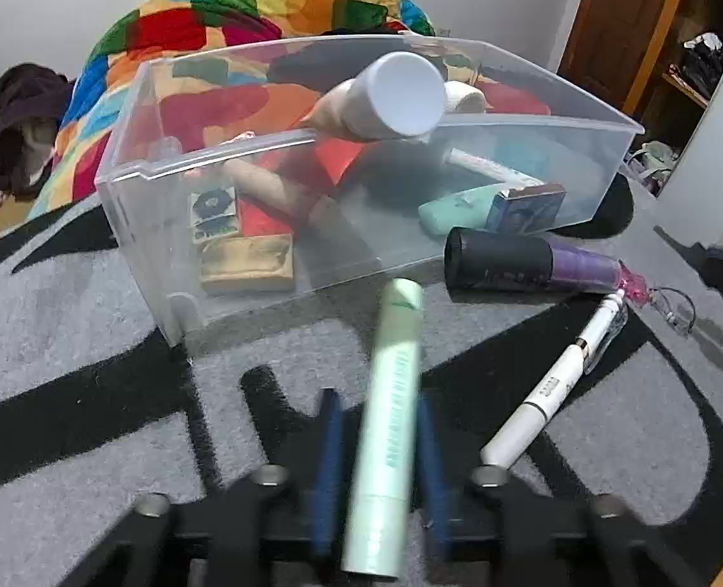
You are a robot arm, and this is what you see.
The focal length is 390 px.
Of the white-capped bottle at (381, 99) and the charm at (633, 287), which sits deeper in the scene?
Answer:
the charm
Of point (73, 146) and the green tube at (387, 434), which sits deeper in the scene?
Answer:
point (73, 146)
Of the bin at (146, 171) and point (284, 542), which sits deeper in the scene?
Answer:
the bin at (146, 171)
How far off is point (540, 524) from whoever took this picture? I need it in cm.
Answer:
6.0cm
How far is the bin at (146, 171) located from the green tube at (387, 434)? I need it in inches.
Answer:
3.9in
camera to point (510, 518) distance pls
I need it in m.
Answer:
0.061m
